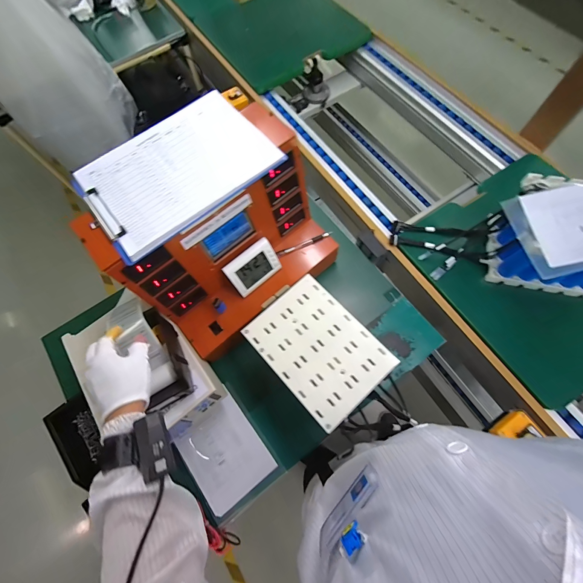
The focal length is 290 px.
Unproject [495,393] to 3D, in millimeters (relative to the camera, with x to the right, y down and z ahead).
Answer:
(481, 241, 690)

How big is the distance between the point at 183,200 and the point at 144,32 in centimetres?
138.3

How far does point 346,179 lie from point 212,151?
467mm

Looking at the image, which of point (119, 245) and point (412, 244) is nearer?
point (119, 245)

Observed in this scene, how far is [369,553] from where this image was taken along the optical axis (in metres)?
0.23

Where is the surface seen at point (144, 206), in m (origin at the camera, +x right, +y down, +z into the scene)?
(-0.241, -0.140, 0.481)

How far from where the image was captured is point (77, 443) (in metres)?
0.63

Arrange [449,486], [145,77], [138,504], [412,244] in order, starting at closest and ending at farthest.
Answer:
[449,486], [138,504], [412,244], [145,77]

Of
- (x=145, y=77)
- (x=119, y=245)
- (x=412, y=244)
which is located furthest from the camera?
(x=145, y=77)

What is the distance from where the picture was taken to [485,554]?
188mm

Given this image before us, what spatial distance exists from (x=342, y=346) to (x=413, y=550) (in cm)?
33.7

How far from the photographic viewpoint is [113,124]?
1.12 meters

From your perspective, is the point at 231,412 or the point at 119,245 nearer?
the point at 119,245

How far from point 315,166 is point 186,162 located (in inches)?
17.79

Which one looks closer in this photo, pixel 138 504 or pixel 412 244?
pixel 138 504

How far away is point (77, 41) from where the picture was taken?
98.5 centimetres

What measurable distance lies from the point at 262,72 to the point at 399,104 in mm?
616

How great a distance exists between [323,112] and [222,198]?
1.24 metres

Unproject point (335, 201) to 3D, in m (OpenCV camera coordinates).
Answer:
(0.129, -0.263, 0.859)

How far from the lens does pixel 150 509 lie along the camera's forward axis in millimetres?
320

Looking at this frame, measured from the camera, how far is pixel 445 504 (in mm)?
236

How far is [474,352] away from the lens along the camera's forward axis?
0.67 metres

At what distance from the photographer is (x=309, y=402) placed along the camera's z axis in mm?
503
